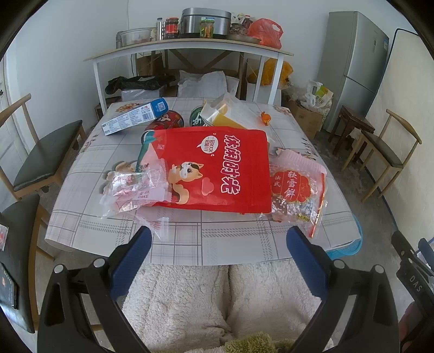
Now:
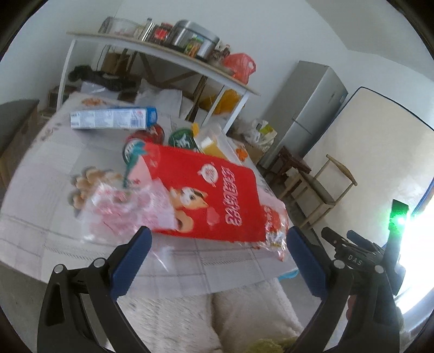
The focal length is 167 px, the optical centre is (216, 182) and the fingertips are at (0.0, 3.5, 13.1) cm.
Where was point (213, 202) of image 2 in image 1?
[209, 172]
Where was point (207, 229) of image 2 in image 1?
[202, 200]
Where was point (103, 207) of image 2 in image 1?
[117, 191]
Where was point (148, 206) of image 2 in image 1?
[148, 184]
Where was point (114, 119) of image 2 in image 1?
[131, 118]
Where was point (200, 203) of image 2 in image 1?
[196, 175]
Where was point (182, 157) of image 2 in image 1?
[184, 134]
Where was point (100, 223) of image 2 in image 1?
[113, 203]
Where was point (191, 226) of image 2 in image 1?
[187, 197]
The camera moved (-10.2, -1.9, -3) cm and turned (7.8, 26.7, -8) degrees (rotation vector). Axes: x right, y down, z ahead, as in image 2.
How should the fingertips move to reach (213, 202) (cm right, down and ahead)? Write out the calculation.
In image 1: (209, 172)
Lens distortion: small
Without the rotation = (209, 172) rotated by (-7.8, -26.7, 8) degrees = (123, 188)
Disparity in x = 123 - 213 = -90 px
Pixels from centre = 123 - 216 = -93 px
Depth = (focal length × move right - pixels from centre × move ahead) / disparity = (167 × (-10.2) - (-93) × (-3)) / (-90) = (-1703.4 - 279) / (-90) = -1982.4 / (-90) = 22.0 cm
Right of the camera = (x - centre x) × depth / focal length = (213 - 216) × 22.0 / 167 = -0.4 cm
Down from the camera = (y - centre y) × depth / focal length = (202 - 182) × 22.0 / 167 = 2.6 cm
From the fingertips = (right, down, depth) - fingertips = (-0.4, 2.6, 22.0) - (0.0, 3.5, 13.1) = (-0.4, -0.9, 8.9) cm
If I closed now, would that point be between the fingertips? no
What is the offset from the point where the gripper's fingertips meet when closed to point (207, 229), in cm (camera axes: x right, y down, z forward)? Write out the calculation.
In image 1: (202, 200)
Lens distortion: small
Without the rotation = (202, 200) rotated by (-7.8, -26.7, 8) degrees = (107, 220)
Disparity in x = 107 - 207 = -100 px
Pixels from centre = 107 - 216 = -109 px
Depth = (focal length × move right - pixels from centre × move ahead) / disparity = (167 × (-10.2) - (-109) × (-3)) / (-100) = (-1703.4 - 327) / (-100) = -2030.4 / (-100) = 20.3 cm
Right of the camera ≈ -1.2 cm
Down from the camera ≈ 5.9 cm
From the fingertips = (right, down, depth) - fingertips = (-1.2, 5.9, 20.3) - (0.0, 3.5, 13.1) = (-1.2, 2.4, 7.2) cm
If I closed now, would that point be between the fingertips? no
